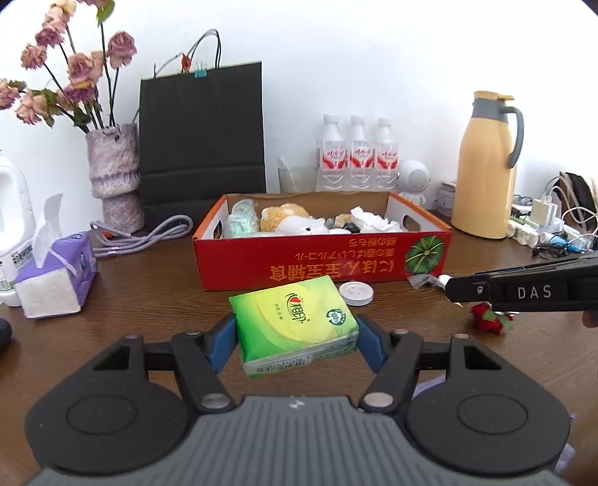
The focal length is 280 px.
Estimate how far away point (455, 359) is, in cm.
7.4
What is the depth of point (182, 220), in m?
0.492
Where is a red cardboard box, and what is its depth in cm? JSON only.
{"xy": [239, 264], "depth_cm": 31.7}
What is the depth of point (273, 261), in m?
0.320
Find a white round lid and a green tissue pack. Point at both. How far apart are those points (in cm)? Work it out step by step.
White round lid: at (354, 292), depth ≈ 31.3 cm
Green tissue pack: at (302, 323), depth ≈ 14.0 cm
Gap in the image plane ≈ 6.3 cm
Depth gap = 31.3 − 14.0 = 17.3 cm
Distance = √(gap in the image plane² + depth gap²) = √(6.3² + 17.3²) = 18.4 cm
